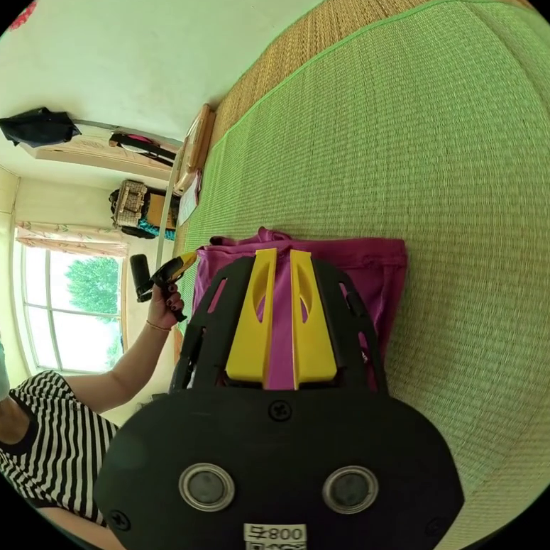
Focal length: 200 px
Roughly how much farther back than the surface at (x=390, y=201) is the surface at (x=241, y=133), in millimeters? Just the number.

277

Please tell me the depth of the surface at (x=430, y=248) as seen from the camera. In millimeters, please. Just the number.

130

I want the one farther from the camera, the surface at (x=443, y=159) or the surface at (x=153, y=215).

surface at (x=153, y=215)

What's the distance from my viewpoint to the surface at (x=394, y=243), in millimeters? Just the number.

147

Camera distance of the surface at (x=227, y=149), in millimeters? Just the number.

511

